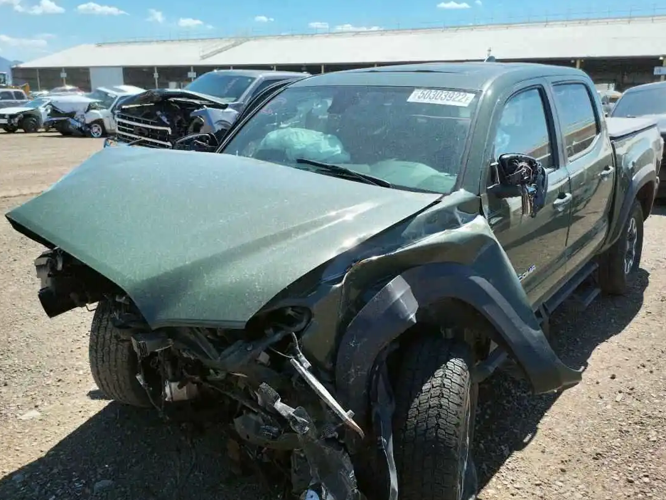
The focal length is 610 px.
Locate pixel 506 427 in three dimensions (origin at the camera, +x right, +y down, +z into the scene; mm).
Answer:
(975, 994, 3407)

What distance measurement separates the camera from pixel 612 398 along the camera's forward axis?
12.2 ft

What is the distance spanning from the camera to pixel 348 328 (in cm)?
211

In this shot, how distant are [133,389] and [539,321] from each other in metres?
2.17

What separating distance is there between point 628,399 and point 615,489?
946 mm

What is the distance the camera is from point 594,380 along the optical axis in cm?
394

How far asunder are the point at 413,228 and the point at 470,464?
40.3 inches

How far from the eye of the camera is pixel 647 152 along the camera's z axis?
5.32m

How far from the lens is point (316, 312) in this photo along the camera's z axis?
6.64 feet

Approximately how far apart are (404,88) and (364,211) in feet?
4.04

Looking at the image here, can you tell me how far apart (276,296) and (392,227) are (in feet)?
1.96

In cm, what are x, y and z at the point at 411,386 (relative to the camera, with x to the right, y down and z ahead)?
(31, 53, 236)

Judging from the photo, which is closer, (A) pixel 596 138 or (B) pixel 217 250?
(B) pixel 217 250

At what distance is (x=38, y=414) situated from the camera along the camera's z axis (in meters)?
3.49

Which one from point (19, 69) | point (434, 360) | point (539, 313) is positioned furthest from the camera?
point (19, 69)

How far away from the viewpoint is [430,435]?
227 centimetres

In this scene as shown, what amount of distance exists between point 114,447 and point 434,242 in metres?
2.05

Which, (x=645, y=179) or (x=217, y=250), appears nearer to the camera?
(x=217, y=250)

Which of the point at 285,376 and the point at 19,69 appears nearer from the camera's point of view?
the point at 285,376

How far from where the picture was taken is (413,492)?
2.28m

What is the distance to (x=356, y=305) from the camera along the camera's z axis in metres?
2.16

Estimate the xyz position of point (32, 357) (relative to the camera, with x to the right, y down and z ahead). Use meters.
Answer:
(-2.04, 0.73, 4.12)

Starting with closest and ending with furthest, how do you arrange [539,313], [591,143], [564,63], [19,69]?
[539,313] → [591,143] → [564,63] → [19,69]
